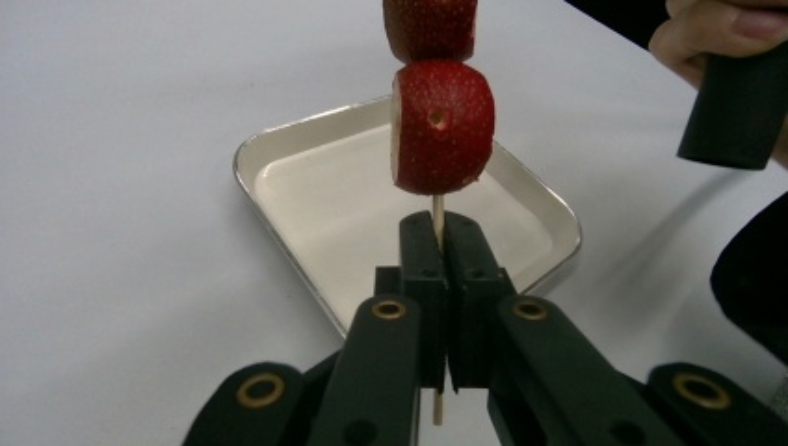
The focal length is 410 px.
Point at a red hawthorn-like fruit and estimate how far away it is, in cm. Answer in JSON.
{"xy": [441, 95], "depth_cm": 8.3}
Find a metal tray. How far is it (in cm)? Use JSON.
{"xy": [313, 173], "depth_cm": 23.0}
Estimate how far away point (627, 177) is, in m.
0.291
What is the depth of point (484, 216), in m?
0.235
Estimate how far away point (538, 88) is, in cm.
34.9
